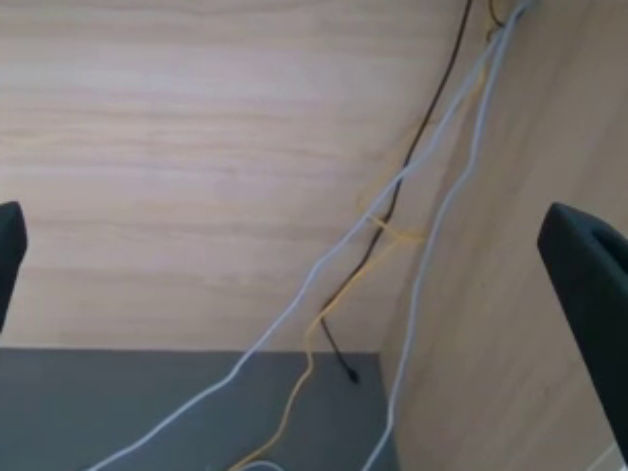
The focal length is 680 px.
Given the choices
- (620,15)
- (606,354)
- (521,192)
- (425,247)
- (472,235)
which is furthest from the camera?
(425,247)

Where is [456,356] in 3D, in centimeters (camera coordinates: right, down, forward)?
(18.9, 16.7, 96.5)

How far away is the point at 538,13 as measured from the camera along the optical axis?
782mm

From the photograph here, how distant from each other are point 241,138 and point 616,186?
1.538 feet

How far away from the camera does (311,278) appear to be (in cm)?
113.5

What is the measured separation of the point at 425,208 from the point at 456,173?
0.097 meters

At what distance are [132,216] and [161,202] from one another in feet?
0.167

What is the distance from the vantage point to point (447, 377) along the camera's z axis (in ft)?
3.238

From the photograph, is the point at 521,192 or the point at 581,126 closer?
the point at 581,126

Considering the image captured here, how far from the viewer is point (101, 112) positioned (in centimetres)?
88.1

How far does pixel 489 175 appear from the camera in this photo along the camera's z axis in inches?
34.69

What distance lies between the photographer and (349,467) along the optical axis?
1.146 meters

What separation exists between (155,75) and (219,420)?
59.5cm

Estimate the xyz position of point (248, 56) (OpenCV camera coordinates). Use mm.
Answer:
(-81, -214, 850)

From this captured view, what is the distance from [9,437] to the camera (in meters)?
1.080

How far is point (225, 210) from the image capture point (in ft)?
3.350

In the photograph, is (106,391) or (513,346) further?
(106,391)

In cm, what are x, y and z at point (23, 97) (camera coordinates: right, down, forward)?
(-36.5, -17.2, 85.3)

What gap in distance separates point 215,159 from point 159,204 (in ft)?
0.378

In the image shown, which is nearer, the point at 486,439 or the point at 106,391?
the point at 486,439

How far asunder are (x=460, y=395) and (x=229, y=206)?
0.410m

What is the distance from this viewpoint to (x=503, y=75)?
33.53 inches

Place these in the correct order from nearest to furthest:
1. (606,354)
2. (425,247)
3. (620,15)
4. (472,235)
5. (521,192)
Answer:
(606,354)
(620,15)
(521,192)
(472,235)
(425,247)
